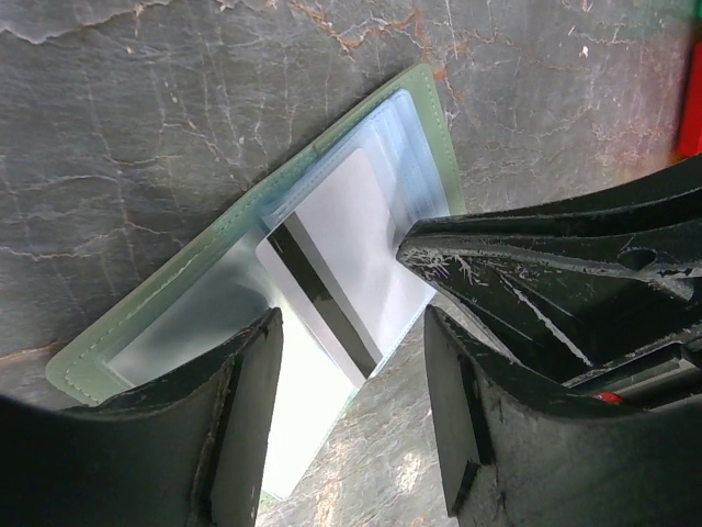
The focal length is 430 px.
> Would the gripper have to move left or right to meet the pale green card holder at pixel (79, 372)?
Left.
